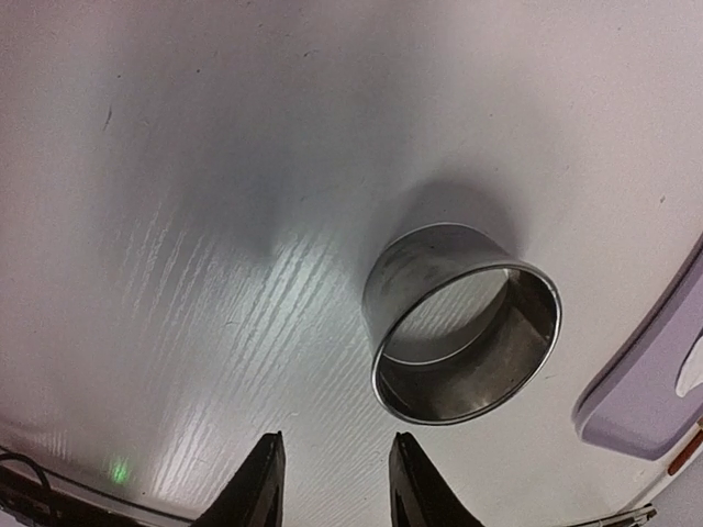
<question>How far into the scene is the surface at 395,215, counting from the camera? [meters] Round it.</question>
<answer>0.13 meters.</answer>
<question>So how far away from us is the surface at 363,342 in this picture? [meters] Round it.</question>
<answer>0.15 meters.</answer>
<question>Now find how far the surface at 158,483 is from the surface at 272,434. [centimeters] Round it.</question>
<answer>16 centimeters.</answer>
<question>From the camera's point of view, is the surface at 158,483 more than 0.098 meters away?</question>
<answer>Yes.</answer>
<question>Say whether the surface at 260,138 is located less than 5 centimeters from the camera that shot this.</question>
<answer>No.</answer>
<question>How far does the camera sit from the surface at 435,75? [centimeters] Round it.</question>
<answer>11 centimeters.</answer>
